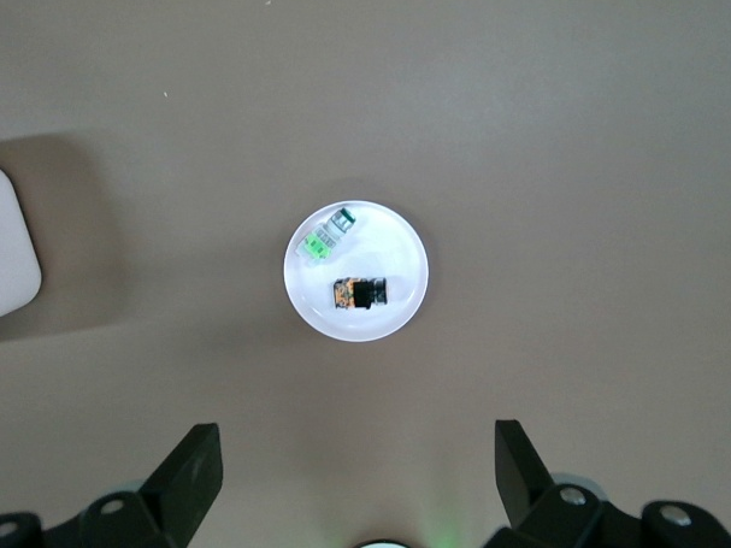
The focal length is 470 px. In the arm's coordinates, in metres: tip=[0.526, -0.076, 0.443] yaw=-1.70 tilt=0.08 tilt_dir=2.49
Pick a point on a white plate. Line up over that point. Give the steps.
White plate: pixel (381, 246)
Spot straight below the gripper: (390, 242)
Error right in the image: about -0.012 m
Error up in the image: about -0.005 m
Image right, in the arm's axes = (cos(yaw), sin(yaw)) = (cos(-1.70), sin(-1.70)) = (-0.129, -0.992)
Image up, in the arm's axes = (-sin(yaw), cos(yaw)) = (0.992, -0.129)
Move = error right * image right + error up * image up = -0.012 * (-0.129, -0.992) + (-0.005) * (0.992, -0.129) = (-0.003, 0.013) m
Target = tip + move = (0.526, -0.076) + (-0.003, 0.013) = (0.523, -0.063) m
Distance to move = sqrt((-0.003)^2 + 0.013^2) = 0.013 m
Lined up already (within 0.02 m)? 0.013 < 0.02, so yes
